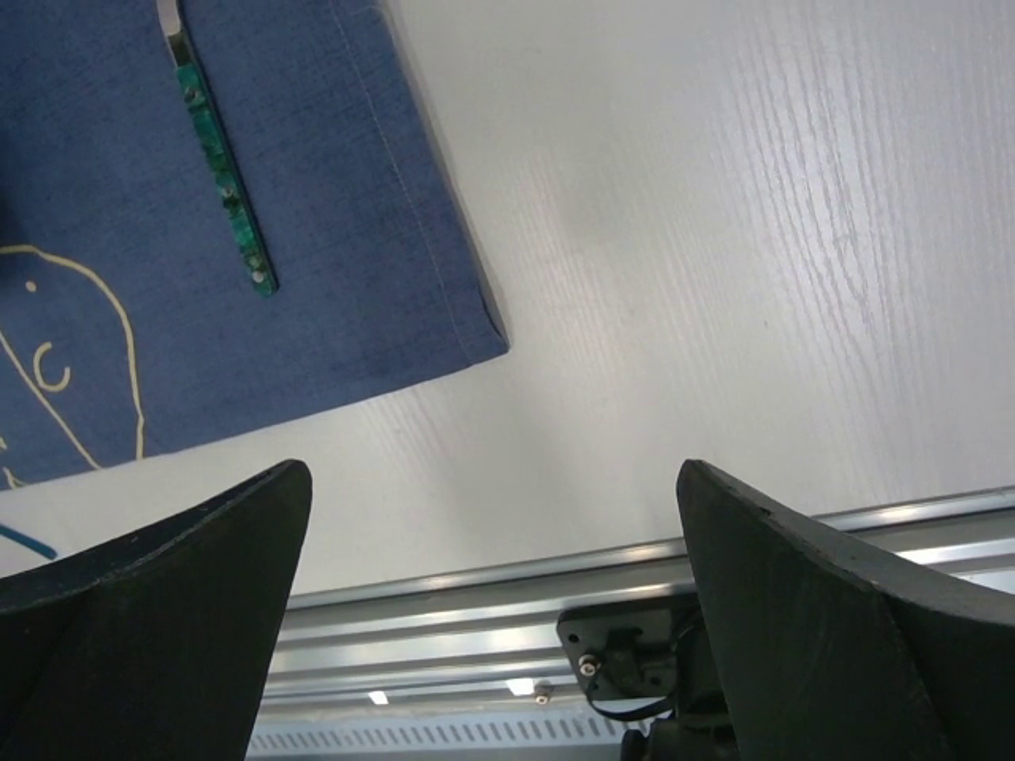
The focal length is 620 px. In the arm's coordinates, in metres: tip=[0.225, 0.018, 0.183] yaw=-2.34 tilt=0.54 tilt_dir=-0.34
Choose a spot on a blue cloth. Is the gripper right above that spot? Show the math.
Blue cloth: at (107, 189)
Where the gripper would land: (581, 298)
Error right in the image ≈ -0.262 m
Error up in the image ≈ 0.045 m
Image right, in the arm's axes = (cos(yaw), sin(yaw)) = (cos(-2.34), sin(-2.34)) = (-0.696, -0.718)
Image up, in the arm's axes = (-sin(yaw), cos(yaw)) = (0.718, -0.696)
Move = error right · image right + error up · image up = -0.262 · (-0.696, -0.718) + 0.045 · (0.718, -0.696) = (0.215, 0.157) m
Target = tip + move = (0.225, 0.018) + (0.215, 0.157) = (0.440, 0.175) m
Length of the move = √(0.215² + 0.157²) = 0.266 m
Lined up (within 0.02 m)? 0.266 ≥ 0.02, so no
